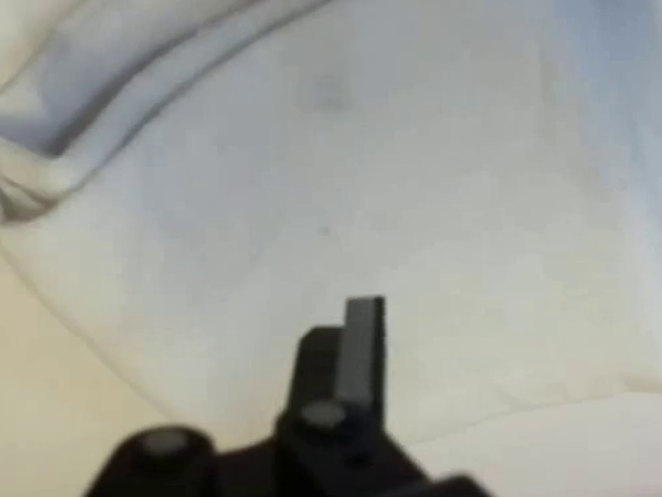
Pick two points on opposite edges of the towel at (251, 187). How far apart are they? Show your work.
Actual span: about 18.4 cm
Endpoints: (13, 264), (608, 74)
Span in the image = sqrt((608 - 13)^2 + (264 - 74)^2) = 625 px
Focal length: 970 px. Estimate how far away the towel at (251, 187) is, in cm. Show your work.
Depth = focal length * actual span / span in the image = 970 * 18.4 / 625 = 28.6 cm
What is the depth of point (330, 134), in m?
0.28
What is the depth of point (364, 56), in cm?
27.2
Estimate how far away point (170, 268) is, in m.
0.31
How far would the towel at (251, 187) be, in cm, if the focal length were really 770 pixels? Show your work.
Depth = focal length * actual span / span in the image = 770 * 18.4 / 625 = 22.7 cm
